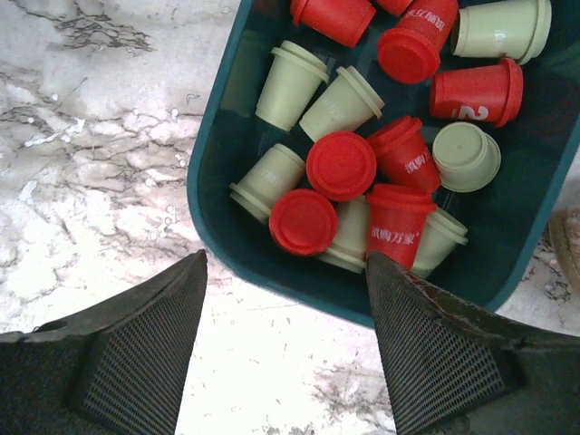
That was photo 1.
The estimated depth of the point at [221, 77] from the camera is 16.6 cm.
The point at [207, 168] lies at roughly 17.7 cm from the camera.
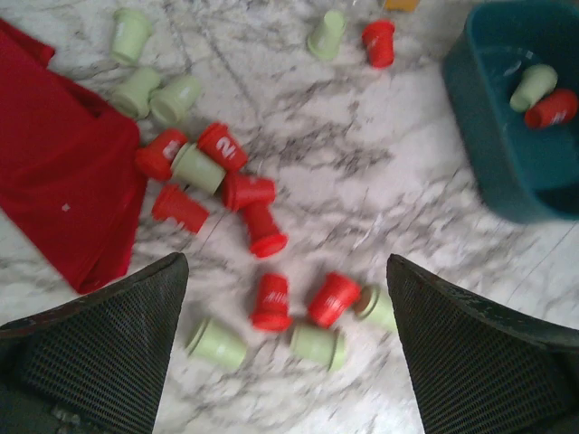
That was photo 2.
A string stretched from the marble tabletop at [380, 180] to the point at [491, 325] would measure 29.9 cm.
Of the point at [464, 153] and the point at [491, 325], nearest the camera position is the point at [491, 325].
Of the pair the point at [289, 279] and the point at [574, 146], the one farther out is the point at [574, 146].
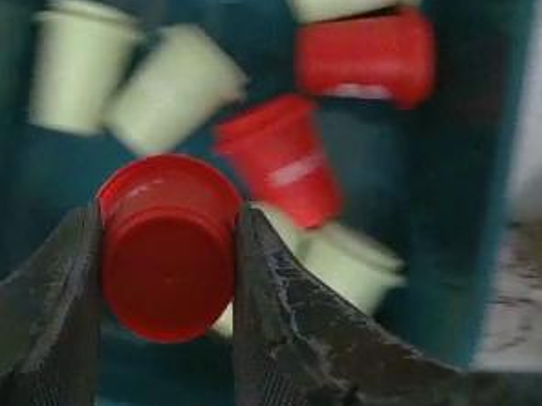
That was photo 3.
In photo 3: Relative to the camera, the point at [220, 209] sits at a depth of 13.4 cm.
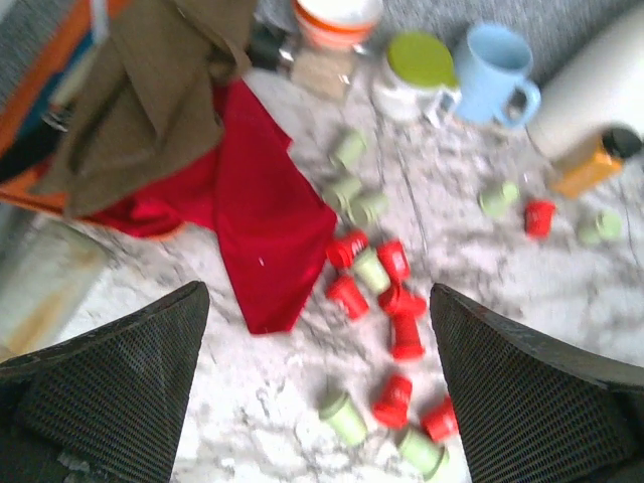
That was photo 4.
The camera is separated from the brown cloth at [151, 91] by 39.4 cm.
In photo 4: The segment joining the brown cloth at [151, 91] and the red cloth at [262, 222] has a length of 17.3 cm.
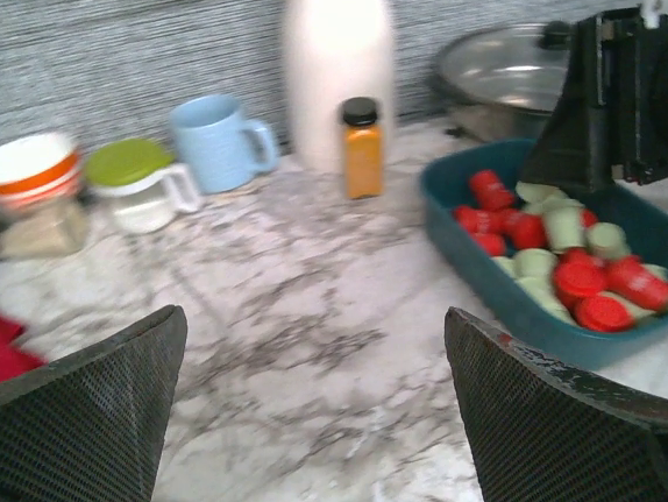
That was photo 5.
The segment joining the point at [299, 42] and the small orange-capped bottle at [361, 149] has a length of 12.8 cm.
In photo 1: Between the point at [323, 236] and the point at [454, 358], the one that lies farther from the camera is the point at [323, 236].
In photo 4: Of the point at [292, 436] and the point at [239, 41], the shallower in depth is the point at [292, 436].
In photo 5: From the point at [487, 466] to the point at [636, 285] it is 31.4 cm.
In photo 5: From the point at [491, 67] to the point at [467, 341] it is 63.6 cm.
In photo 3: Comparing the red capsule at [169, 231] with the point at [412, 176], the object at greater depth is the point at [412, 176].
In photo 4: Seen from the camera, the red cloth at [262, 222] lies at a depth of 41.0 cm.
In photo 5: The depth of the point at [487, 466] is 11.2 cm.
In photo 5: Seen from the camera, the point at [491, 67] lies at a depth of 66.2 cm.
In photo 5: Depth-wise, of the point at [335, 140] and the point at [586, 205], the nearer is the point at [586, 205].
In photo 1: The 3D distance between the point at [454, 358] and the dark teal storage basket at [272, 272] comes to 12.1 cm.
